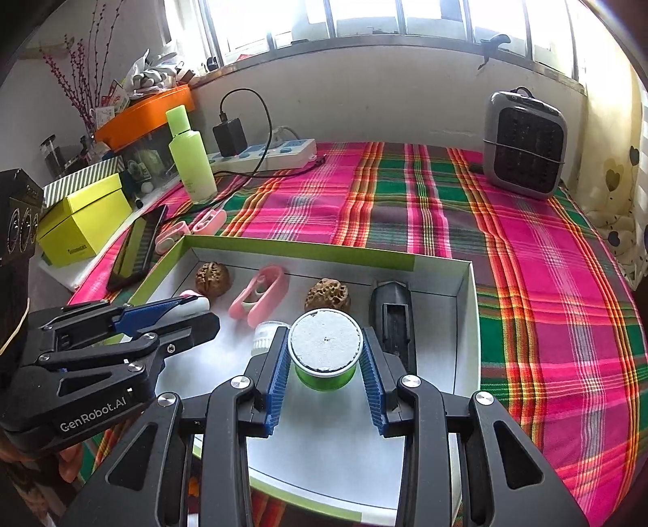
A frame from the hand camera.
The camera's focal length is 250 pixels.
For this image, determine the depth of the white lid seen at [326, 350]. 10.5 cm
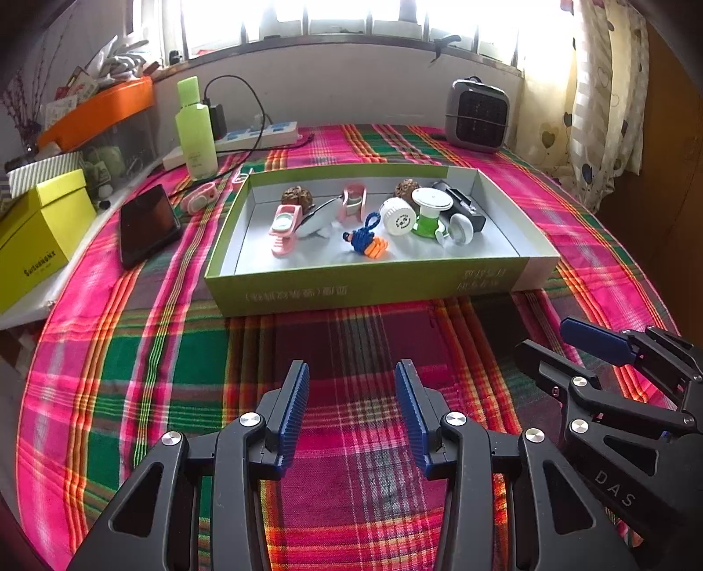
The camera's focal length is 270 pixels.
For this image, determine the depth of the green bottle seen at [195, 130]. 26.4 cm
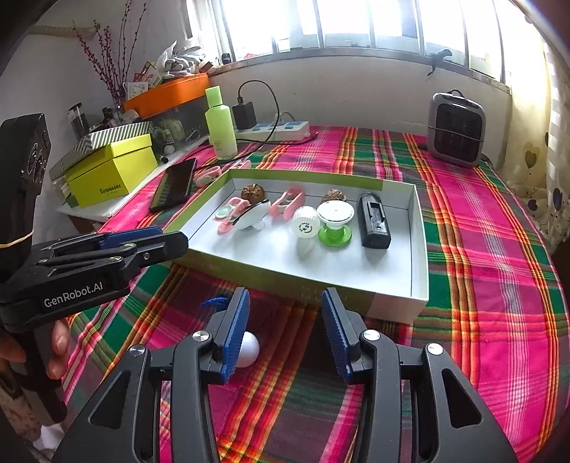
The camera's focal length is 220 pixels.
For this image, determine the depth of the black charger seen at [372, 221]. 19.2 cm
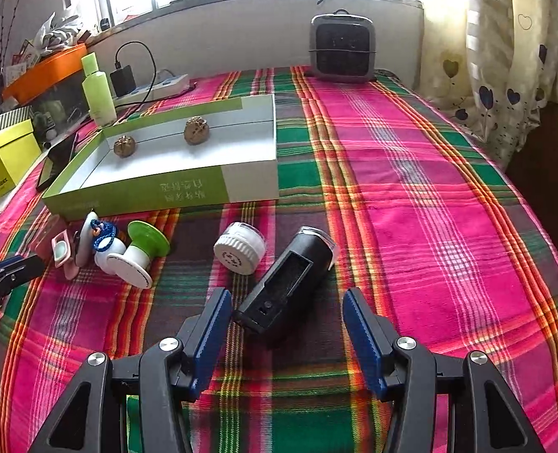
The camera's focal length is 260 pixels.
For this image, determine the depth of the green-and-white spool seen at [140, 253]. 14.1 cm
